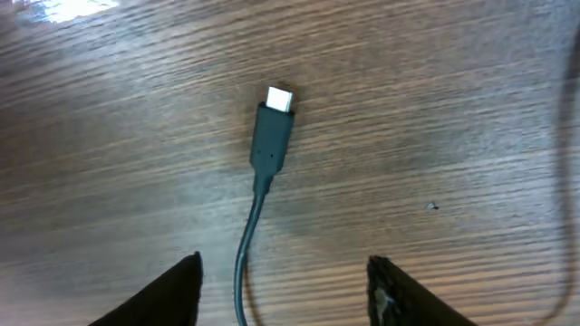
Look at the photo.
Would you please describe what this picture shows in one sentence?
A black cable with a metal-tipped connector lies on a brown wooden surface, with dark gripper fingers showing at the bottom edge.
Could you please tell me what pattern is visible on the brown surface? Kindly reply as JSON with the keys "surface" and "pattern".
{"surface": "brown", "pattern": "wood grain"}
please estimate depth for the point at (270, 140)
3.9in, roughly.
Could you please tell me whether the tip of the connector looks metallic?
Yes, the tip of the connector looks metallic.
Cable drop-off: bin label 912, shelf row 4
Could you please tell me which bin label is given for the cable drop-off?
Bin label 912
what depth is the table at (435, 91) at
Somewhere near 3.7in.
